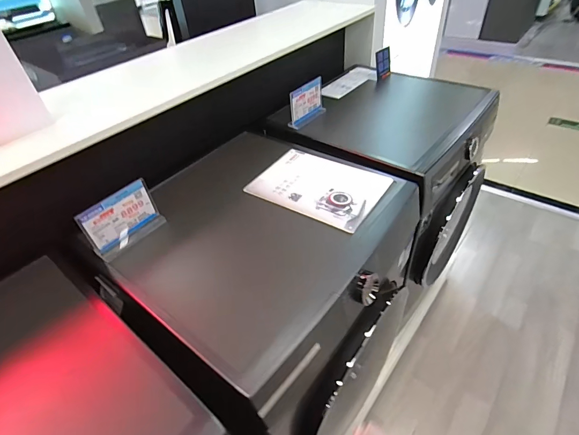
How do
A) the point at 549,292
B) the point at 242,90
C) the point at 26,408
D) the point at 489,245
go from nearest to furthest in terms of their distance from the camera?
1. the point at 26,408
2. the point at 242,90
3. the point at 549,292
4. the point at 489,245

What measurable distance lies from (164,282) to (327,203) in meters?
0.56

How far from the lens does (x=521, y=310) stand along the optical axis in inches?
60.68

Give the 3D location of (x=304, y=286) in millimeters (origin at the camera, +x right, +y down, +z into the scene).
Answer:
(51, 228, 1120)

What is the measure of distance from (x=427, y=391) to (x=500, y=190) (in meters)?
1.48

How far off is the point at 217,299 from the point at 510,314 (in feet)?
4.41

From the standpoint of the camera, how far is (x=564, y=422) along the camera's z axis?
4.209 ft

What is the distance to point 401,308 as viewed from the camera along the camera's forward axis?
3.205 ft

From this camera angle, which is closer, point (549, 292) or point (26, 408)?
point (26, 408)

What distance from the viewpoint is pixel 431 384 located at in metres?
1.36

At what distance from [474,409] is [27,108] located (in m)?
1.70

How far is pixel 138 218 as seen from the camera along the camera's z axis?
29.18 inches

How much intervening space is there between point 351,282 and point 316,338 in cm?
12.3

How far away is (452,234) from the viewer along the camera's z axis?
137.0 cm

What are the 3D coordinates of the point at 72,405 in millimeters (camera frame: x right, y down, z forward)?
(-464, 401, 722)

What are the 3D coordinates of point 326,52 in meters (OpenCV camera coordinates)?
(0.165, -0.726, 1.495)

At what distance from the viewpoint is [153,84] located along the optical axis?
1.24m

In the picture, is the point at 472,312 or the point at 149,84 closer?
the point at 149,84

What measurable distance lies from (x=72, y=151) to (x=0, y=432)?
0.57 meters

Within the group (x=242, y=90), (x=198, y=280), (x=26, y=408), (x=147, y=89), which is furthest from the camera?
(x=242, y=90)

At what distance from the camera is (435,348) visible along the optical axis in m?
1.44

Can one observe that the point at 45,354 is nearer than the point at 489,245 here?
Yes

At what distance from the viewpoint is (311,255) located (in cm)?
110.5
